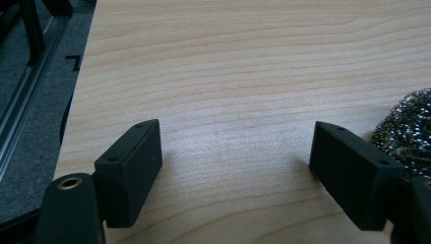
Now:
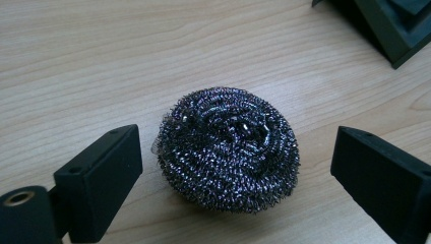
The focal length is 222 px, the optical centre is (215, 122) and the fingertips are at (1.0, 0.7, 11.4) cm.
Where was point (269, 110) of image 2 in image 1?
out of view
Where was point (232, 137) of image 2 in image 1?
out of view
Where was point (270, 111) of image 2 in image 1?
out of view
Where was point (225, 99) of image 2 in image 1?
out of view
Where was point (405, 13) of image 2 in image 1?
out of view
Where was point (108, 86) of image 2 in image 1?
[278, 72]
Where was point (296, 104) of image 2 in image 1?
out of view
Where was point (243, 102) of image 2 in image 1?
out of view
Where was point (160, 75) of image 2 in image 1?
[336, 69]
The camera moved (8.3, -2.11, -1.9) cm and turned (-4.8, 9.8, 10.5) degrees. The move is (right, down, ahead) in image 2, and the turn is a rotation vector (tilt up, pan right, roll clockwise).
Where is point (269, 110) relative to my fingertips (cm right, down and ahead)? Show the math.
Same point in image 1: out of view, so can't triangulate
Estimated depth ≈ 10.3 cm
Right of the camera = (x - centre x) · depth / focal length = (269 - 215) · 10.3 / 222 = 2.5 cm
Down from the camera = (y - centre y) · depth / focal length = (110 - 122) · 10.3 / 222 = -0.6 cm
From the fingertips = (right, down, depth) - fingertips = (2.5, -0.6, 10.3) - (1.0, 0.7, 11.4) = (1.5, -1.3, -1.1) cm
Between the fingers? maybe
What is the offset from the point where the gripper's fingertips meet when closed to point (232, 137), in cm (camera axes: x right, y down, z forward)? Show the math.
Same point in image 1: out of view, so can't triangulate
Estimated depth ≈ 10.8 cm
Right of the camera = (x - centre x) · depth / focal length = (232 - 215) · 10.8 / 222 = 0.8 cm
Down from the camera = (y - centre y) · depth / focal length = (137 - 122) · 10.8 / 222 = 0.7 cm
From the fingertips = (right, down, depth) - fingertips = (0.8, 0.7, 10.8) - (1.0, 0.7, 11.4) = (-0.2, 0.0, -0.6) cm
Between the fingers? yes
